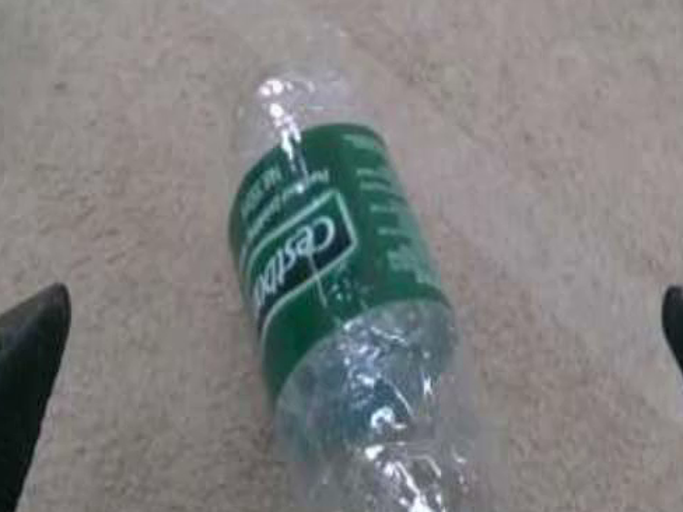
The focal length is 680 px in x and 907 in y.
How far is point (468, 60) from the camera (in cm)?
34.9
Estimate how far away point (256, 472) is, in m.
0.221
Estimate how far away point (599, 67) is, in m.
0.362
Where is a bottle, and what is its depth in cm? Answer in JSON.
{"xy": [384, 442], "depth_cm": 17.5}
